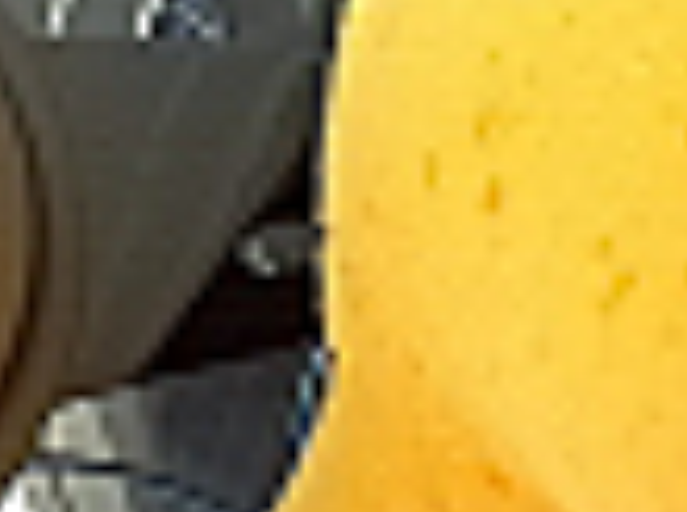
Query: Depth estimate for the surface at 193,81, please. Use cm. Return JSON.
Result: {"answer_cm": 28.4}
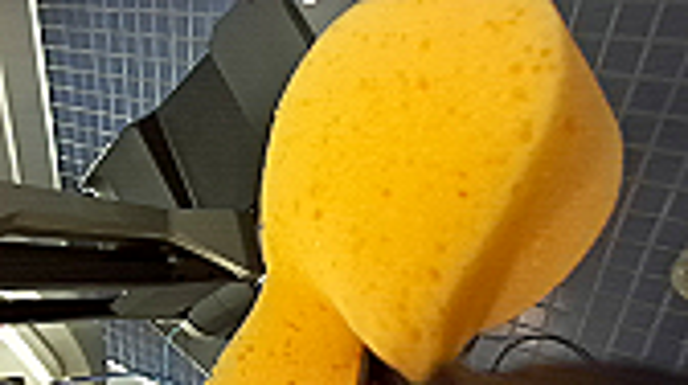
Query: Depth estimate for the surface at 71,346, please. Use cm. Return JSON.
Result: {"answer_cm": 58.2}
